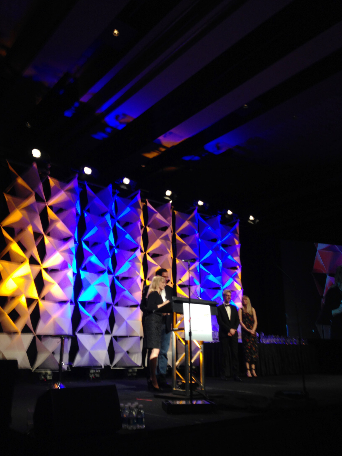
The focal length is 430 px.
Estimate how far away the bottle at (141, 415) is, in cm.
387.7
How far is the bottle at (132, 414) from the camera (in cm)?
385.4
